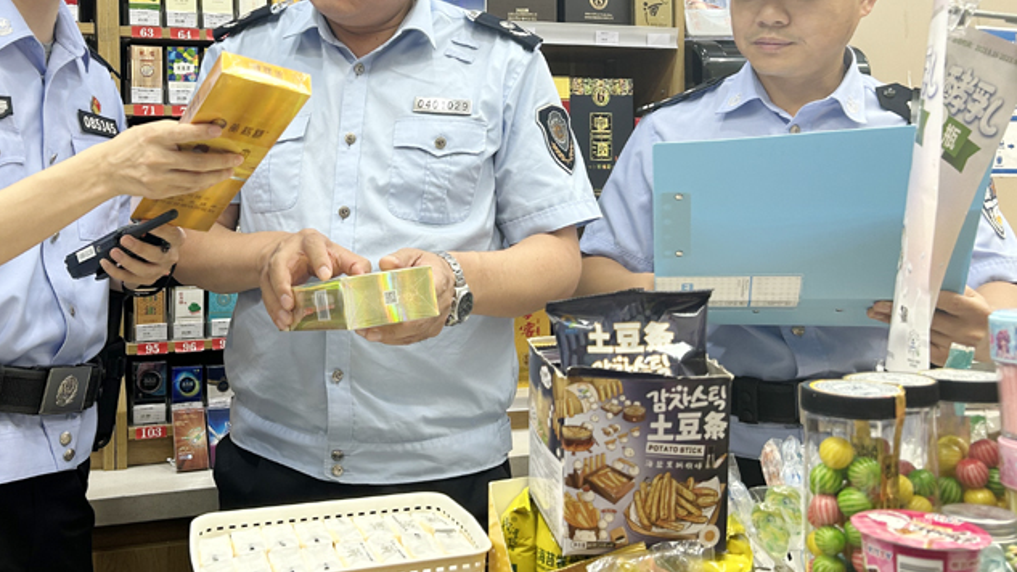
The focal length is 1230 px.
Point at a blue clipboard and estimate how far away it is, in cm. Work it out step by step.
Position in the image: (792, 222)
Opposite edges: (654, 222), (976, 225)
Apparent size = √((976 − 654)² + (225 − 222)²) = 322 px
True size ≈ 33.2 cm
Depth = focal length × true size / apparent size = 1230 × 33.2 / 322 = 126.8 cm
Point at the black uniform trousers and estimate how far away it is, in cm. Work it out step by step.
Position in the image: (301, 487)
Opposite edges: (214, 478), (510, 478)
Apparent size = 510 − 214 = 296 px
True size ≈ 34.9 cm
Depth = focal length × true size / apparent size = 1230 × 34.9 / 296 = 145.0 cm
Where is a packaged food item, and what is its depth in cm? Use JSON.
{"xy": [844, 492], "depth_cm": 91.0}
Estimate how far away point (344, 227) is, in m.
1.457
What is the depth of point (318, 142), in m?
1.498
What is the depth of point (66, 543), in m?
1.415
